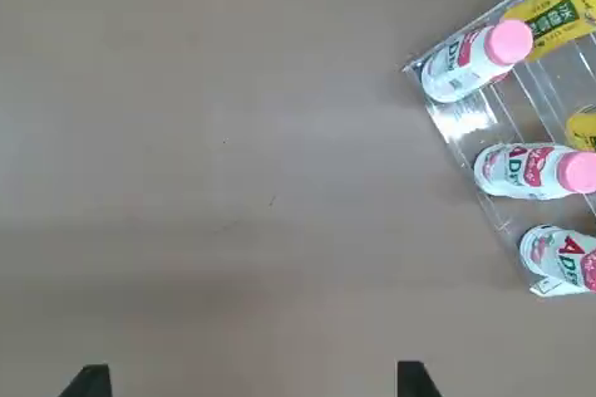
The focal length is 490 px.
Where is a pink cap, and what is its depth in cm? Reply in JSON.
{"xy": [507, 43], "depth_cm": 43.8}
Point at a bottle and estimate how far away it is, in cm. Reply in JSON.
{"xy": [572, 256], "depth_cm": 52.9}
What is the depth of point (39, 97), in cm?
64.0
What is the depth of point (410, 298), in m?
0.658
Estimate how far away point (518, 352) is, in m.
0.662
